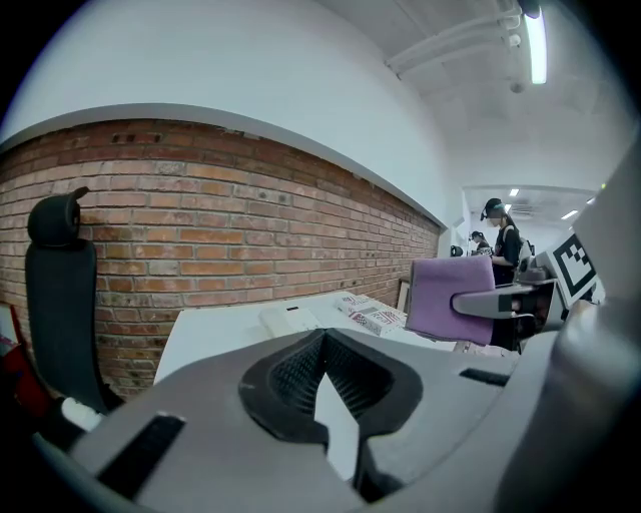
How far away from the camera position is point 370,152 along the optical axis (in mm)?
703

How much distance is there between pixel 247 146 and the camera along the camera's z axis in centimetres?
49.7

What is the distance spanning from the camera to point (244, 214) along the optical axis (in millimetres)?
539

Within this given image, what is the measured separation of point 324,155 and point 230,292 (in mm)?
716

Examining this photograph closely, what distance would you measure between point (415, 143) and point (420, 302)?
152.0 cm

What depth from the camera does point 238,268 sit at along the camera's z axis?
548mm

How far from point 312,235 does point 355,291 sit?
47.9 cm

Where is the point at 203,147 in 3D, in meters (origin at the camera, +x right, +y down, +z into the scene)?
(-0.437, -0.401, 0.404)

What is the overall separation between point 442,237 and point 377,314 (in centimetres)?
230.3

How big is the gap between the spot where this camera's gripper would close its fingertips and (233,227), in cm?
55.8

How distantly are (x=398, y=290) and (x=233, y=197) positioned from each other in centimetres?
145.6

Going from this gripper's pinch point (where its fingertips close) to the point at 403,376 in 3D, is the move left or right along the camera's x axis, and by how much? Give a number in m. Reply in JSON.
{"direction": "right", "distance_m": 0.024}

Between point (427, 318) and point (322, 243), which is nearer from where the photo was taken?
point (427, 318)

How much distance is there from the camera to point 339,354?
0.267 feet

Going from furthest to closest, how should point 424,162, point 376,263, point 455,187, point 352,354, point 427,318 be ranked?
1. point 455,187
2. point 424,162
3. point 376,263
4. point 427,318
5. point 352,354

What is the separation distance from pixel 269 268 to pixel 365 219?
0.655m

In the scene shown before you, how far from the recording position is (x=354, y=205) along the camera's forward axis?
0.869 m

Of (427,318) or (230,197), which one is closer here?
(427,318)

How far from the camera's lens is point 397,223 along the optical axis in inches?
46.70

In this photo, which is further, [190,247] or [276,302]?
[276,302]

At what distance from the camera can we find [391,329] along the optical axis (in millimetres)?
455

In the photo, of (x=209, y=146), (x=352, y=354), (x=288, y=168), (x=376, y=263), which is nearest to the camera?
(x=352, y=354)

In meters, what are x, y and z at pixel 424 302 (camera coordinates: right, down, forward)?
(0.145, 0.066, 0.186)

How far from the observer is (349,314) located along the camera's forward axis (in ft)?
1.856

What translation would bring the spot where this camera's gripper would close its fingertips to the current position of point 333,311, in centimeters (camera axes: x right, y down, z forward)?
(3.9, 18.0, 50.3)

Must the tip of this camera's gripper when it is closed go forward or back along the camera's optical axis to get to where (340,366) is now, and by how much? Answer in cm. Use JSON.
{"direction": "back", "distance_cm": 3.0}

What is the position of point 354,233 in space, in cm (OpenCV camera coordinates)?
(19.4, -13.1, 89.5)
